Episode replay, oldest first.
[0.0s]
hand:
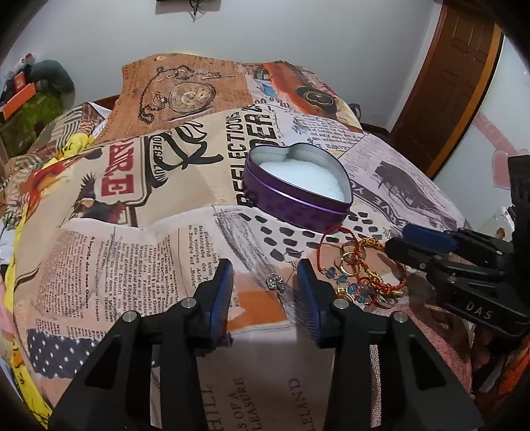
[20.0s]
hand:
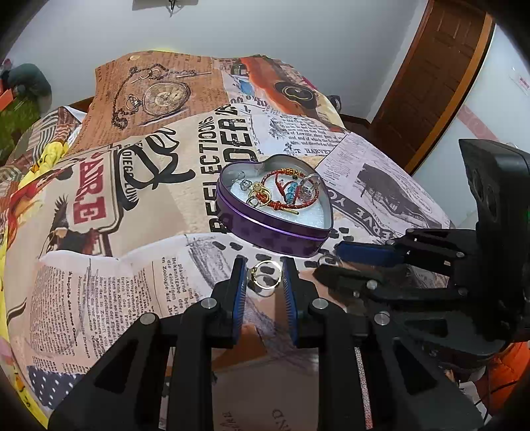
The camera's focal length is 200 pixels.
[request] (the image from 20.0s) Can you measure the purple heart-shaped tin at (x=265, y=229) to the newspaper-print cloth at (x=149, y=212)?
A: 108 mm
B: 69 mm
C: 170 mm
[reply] A
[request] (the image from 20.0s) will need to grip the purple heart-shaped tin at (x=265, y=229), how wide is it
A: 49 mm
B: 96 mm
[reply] B
